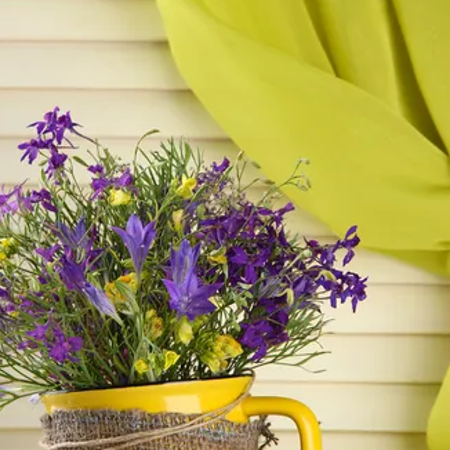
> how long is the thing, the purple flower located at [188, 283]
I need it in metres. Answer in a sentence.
Lengthwise, the purple flower located at [188, 283] comes in at around 0.031 m.
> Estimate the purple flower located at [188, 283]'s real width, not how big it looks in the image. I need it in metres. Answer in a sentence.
To grasp the purple flower located at [188, 283], the gripper must open about 0.022 m.
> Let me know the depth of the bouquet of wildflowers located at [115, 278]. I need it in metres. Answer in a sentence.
The estimated depth of the bouquet of wildflowers located at [115, 278] from the camera is 0.677 m.
